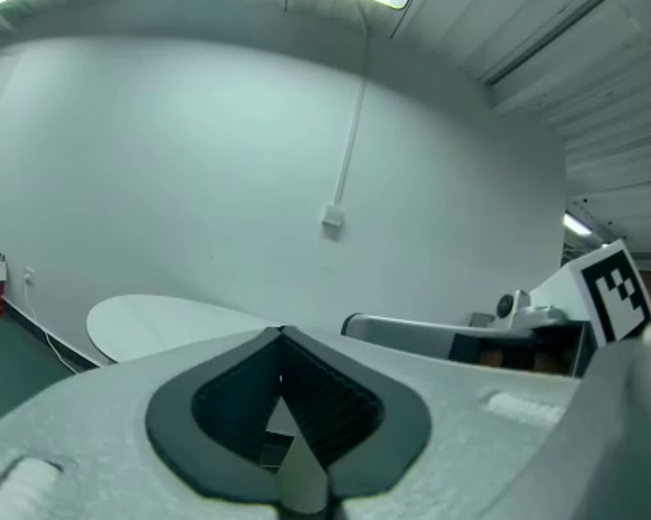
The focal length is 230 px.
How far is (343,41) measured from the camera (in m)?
1.064

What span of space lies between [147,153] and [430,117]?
5.394 ft

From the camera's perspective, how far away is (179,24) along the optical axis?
2.707 feet

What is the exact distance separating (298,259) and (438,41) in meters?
1.633

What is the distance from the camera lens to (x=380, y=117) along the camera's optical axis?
1.155 meters

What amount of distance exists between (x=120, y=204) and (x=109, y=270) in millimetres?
358

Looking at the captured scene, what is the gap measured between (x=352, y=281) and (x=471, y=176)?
38.68 inches

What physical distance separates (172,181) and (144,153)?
0.799 ft

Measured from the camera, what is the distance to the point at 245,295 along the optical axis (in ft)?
3.603

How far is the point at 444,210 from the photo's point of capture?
1.282m

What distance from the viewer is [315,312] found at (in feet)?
3.859

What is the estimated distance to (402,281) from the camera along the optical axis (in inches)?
49.54

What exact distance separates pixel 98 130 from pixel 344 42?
1.589 m

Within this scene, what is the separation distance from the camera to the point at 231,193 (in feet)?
3.396

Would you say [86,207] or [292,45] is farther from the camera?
[292,45]

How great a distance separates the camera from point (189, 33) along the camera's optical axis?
2.805 feet

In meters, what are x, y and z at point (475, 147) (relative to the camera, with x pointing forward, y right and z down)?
(1.311, 1.001, -0.681)

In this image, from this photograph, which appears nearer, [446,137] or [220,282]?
[220,282]

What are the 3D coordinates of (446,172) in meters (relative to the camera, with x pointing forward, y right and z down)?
(1.267, 0.723, -0.488)

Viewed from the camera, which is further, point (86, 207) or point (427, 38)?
point (427, 38)

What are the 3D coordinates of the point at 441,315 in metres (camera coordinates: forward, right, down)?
(1.335, 0.667, 0.330)
